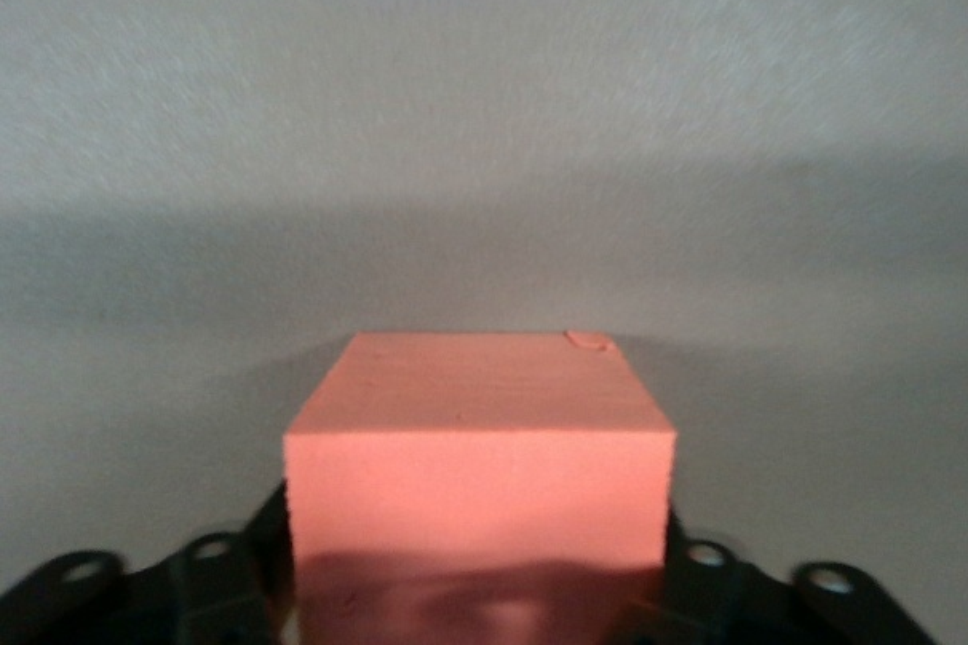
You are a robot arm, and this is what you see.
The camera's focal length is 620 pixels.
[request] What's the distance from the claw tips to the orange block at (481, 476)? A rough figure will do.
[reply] 0.07 meters
